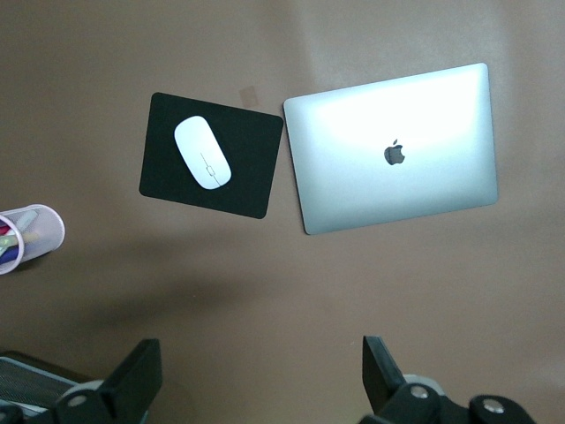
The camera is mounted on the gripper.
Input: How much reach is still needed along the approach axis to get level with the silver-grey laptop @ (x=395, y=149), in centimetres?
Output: 36.6
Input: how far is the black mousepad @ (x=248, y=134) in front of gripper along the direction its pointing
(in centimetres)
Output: 37.7
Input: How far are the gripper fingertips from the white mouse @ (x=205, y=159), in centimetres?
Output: 39.4
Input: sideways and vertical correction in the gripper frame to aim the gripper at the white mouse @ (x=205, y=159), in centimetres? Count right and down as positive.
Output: -11.0, -11.6
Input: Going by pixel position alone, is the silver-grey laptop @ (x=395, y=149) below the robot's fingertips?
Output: no
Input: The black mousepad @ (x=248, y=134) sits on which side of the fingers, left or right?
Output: left
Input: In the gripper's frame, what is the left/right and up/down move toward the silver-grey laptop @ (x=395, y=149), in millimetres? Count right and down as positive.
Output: 176, -131
